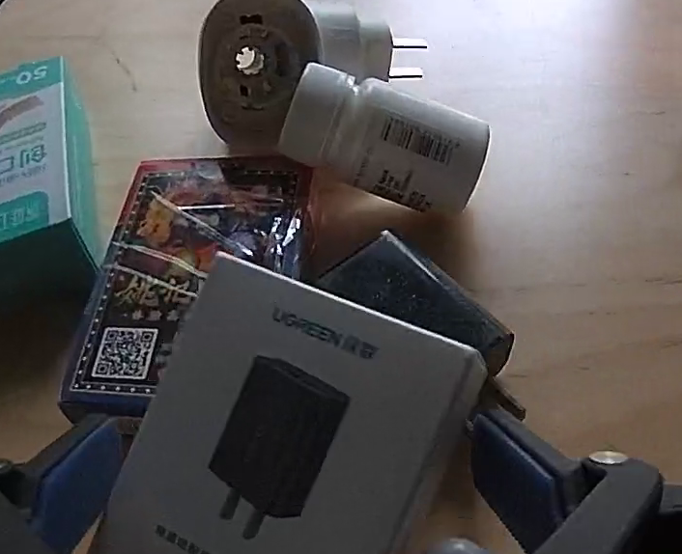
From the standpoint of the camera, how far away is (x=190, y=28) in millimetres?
305

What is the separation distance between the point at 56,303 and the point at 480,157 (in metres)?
0.133

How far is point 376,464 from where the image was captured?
0.124 m

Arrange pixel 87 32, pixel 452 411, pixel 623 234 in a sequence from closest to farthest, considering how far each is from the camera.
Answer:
pixel 452 411 < pixel 623 234 < pixel 87 32

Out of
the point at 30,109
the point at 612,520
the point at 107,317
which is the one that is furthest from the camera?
the point at 30,109

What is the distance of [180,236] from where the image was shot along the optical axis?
0.197m

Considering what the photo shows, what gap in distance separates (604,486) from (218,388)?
0.075m

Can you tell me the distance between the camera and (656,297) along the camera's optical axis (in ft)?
0.627

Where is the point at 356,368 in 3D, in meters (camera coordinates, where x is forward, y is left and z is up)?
(0.129, -0.003, -0.016)

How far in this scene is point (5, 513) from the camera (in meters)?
0.077

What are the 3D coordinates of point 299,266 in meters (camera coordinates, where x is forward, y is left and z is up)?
(0.188, 0.011, 0.003)

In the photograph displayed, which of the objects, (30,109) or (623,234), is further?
(30,109)

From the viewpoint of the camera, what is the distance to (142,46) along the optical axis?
30.1cm

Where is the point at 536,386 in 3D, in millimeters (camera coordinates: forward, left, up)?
(179, -50, -28)

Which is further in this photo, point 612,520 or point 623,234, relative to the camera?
point 623,234

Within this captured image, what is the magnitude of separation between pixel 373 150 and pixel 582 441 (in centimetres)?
9.4

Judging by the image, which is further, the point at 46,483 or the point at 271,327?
the point at 271,327

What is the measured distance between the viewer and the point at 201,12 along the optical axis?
314 mm

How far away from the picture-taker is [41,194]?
0.198 metres

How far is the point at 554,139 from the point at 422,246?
0.217ft

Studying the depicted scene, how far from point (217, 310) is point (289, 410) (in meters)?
0.025

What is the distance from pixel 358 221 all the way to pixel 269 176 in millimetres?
31

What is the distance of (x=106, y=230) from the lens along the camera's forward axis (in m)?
0.230
